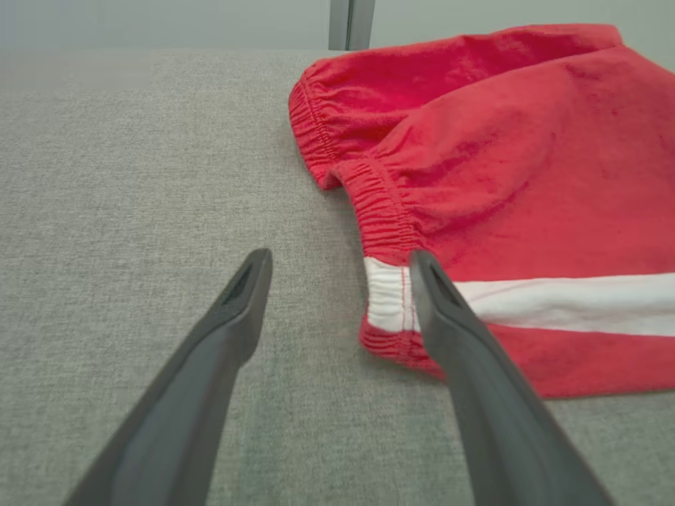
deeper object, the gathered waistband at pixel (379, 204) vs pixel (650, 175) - Pixel (650, 175)
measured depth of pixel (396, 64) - 203 mm
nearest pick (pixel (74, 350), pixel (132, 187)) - Pixel (74, 350)
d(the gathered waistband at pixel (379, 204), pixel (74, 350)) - 129 mm
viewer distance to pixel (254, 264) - 97 mm
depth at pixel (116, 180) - 180 mm
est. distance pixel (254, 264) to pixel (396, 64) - 168 mm
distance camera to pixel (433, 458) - 117 mm
